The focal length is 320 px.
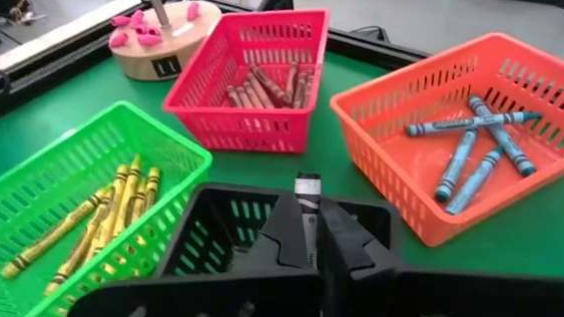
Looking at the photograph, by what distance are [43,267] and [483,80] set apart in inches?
14.23

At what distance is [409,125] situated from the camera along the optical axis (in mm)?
258

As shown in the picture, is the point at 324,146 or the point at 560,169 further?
the point at 324,146

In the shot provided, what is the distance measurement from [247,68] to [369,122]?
0.547 feet

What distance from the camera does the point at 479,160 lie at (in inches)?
9.36

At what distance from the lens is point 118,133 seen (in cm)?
25.2

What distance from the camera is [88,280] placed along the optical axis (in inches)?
6.28

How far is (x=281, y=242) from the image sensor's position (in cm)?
7.2

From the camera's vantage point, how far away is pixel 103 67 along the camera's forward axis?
0.41m

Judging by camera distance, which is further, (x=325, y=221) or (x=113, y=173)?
(x=113, y=173)

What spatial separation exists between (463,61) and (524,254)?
14.5 centimetres

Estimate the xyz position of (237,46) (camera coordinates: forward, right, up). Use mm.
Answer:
(343, -48, 119)

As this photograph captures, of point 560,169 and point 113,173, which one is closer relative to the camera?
point 560,169

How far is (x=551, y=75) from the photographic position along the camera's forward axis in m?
0.22

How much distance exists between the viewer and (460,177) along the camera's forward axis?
0.23 m

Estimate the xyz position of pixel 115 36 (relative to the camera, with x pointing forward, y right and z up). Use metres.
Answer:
(0.365, -0.191, 0.140)

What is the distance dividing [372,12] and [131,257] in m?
2.40
